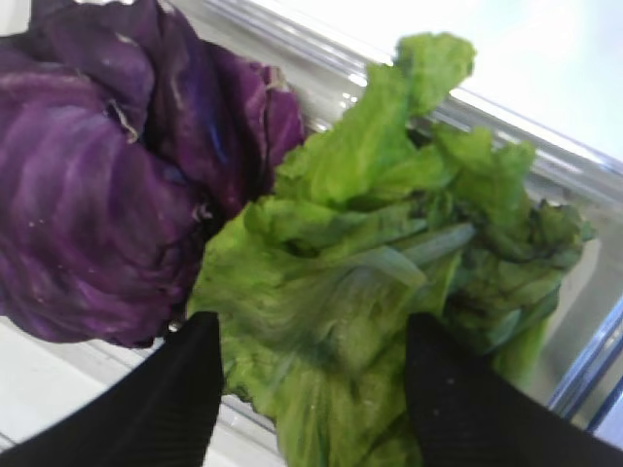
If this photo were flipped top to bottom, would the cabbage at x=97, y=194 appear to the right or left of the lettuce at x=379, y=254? Left
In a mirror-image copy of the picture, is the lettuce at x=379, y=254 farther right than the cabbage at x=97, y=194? No
